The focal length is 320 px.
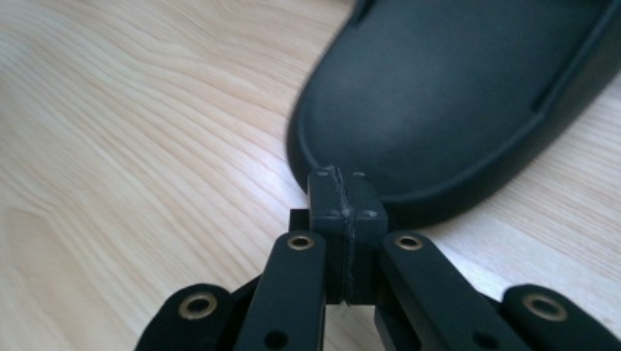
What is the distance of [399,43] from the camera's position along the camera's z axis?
13.0cm

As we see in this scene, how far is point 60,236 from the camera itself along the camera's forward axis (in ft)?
0.50

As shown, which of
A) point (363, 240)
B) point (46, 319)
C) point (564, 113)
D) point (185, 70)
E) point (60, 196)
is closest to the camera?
point (363, 240)

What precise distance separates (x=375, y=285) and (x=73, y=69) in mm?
237

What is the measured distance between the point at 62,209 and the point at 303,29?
0.16 m

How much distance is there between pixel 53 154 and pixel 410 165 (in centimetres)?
19.3

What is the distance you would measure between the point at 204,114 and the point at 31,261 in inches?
4.22

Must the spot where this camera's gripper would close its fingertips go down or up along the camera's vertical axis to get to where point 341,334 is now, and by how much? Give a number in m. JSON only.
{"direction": "down", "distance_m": 0.049}

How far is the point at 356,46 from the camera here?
0.14 metres

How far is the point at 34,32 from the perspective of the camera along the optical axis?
0.24 metres

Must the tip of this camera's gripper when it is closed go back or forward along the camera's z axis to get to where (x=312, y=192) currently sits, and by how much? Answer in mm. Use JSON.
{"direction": "back", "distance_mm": 25}

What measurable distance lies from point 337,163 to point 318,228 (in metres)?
0.04

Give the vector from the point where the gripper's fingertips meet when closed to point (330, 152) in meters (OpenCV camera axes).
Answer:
(-0.001, -0.015, 0.005)

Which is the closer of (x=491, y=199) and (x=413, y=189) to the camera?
(x=413, y=189)

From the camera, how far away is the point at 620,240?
0.11 m

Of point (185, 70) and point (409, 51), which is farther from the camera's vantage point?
point (185, 70)

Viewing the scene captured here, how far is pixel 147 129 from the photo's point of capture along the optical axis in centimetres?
17.2

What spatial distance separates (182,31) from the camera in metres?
0.20

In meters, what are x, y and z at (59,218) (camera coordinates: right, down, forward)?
(-0.125, 0.022, 0.158)

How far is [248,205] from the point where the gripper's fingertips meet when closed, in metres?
0.05

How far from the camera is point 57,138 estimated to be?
0.18 m

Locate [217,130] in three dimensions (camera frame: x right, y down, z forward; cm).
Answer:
(-4.7, -2.3, 16.2)

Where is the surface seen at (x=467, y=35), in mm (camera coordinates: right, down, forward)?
(57, -50, 114)

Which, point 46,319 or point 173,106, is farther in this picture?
point 173,106

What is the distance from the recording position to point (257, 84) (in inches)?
6.72

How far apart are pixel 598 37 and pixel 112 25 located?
0.869 ft

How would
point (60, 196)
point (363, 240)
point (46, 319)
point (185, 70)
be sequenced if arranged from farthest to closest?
point (185, 70)
point (60, 196)
point (46, 319)
point (363, 240)
